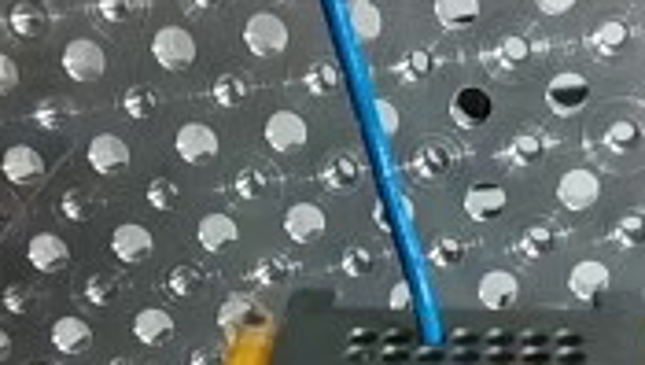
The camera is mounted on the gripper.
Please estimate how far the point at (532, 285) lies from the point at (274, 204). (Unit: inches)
2.3
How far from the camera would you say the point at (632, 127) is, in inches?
8.9
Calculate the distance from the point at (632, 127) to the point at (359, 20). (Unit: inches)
2.4
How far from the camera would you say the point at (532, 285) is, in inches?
9.4
